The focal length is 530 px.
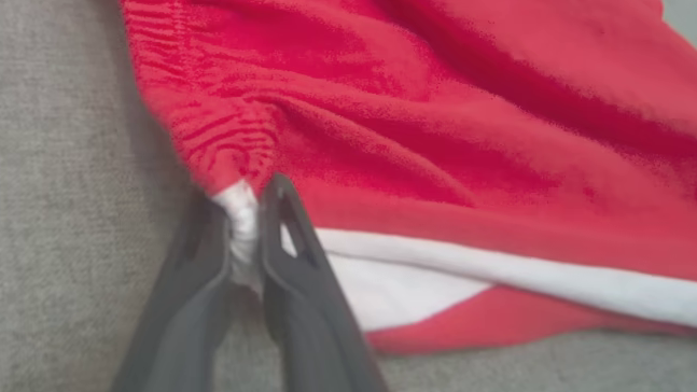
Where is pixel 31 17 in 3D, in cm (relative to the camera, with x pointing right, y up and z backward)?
(-8.0, 4.5, -11.9)

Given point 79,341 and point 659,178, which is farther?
point 659,178

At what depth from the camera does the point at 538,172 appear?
0.528ft

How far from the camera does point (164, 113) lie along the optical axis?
0.352 feet

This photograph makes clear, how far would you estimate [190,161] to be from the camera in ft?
0.328

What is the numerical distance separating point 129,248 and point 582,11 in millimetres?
158

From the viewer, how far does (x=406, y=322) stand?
0.125m

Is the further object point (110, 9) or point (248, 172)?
point (110, 9)

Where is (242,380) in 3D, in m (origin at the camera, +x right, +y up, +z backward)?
(-0.021, -0.037, -0.106)

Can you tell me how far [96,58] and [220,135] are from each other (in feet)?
0.153

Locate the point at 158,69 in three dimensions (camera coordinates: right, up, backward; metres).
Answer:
(-0.044, 0.029, -0.116)

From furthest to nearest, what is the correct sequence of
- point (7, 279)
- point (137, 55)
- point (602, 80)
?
point (602, 80) > point (137, 55) > point (7, 279)

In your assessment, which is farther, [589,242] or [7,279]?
[589,242]

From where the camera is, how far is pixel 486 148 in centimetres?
15.1

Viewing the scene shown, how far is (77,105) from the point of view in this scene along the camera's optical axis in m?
0.114

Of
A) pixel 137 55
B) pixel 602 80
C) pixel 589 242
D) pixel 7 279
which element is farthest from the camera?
pixel 602 80

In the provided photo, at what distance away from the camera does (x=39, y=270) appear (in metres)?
0.094

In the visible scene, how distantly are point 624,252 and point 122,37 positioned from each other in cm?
14.9

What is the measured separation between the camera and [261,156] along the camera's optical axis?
0.107 m

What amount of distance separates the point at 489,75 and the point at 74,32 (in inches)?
4.78

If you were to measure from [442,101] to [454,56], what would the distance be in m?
0.019

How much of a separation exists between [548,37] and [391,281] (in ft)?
0.326

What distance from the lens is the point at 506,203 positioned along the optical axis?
156 millimetres
